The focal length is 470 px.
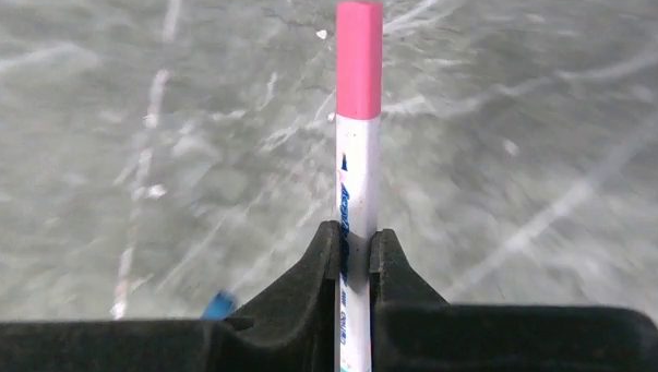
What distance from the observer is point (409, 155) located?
208 millimetres

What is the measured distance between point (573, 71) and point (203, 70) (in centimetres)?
16.1

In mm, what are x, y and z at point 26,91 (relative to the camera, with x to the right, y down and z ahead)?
(-154, -49, 259)

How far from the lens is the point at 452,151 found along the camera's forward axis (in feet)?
0.661

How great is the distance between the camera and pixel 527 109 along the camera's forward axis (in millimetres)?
186

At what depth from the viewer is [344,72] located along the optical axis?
0.396 ft

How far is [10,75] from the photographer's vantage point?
10.21 inches

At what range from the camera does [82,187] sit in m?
0.269

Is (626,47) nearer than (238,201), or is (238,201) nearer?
(626,47)

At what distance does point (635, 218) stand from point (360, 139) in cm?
13.9

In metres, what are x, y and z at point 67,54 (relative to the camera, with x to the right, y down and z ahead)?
(-0.127, -0.065, 0.245)

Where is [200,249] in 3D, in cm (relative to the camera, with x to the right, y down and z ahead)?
(-6.7, 3.3, 26.0)

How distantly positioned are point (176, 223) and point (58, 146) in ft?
0.244

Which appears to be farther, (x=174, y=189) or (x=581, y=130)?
(x=174, y=189)

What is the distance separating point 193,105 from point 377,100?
13.5cm

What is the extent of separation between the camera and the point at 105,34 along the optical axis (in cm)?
23.5

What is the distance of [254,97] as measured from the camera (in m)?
0.222

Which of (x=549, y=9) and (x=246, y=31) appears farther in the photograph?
(x=246, y=31)

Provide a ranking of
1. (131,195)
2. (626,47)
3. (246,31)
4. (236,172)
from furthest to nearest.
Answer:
(131,195) > (236,172) > (246,31) > (626,47)

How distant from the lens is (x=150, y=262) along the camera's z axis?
27.3cm

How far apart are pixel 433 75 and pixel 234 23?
9.1 centimetres

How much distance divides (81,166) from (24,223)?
0.196ft

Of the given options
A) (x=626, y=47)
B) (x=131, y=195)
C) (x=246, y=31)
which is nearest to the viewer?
(x=626, y=47)
